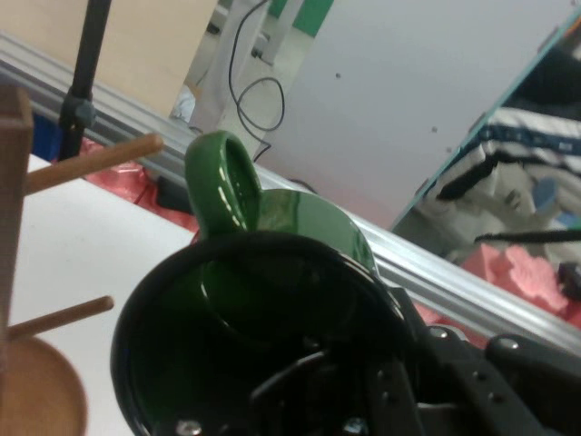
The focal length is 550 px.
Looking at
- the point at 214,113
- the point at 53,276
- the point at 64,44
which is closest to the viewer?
the point at 53,276

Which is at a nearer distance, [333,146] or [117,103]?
[117,103]

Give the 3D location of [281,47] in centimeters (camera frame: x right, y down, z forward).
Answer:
(-3.5, -64.7, 209.7)

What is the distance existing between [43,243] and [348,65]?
53.2 centimetres

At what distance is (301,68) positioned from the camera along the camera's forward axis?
2.900 feet

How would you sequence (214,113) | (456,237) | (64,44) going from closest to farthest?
(64,44) → (214,113) → (456,237)

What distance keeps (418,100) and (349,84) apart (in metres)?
0.11

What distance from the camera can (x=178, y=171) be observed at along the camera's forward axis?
2.605ft

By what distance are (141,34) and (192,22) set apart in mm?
74

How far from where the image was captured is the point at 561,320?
0.92 metres

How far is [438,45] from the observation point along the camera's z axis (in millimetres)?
820

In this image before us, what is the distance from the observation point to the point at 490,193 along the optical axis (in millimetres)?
2014

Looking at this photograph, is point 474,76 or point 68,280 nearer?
point 68,280

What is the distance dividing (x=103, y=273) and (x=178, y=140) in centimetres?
29.4

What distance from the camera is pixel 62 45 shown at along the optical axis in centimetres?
77.3

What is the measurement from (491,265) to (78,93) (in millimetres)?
746

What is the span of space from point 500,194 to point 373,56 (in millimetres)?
1375

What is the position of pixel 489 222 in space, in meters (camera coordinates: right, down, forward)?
(0.698, 0.019, 1.941)

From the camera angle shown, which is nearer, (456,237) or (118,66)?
(118,66)

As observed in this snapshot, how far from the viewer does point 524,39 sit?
2.604 feet

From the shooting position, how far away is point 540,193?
6.699 ft

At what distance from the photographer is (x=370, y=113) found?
0.91 metres

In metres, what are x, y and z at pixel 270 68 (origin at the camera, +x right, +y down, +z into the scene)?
(-0.076, -0.541, 1.997)
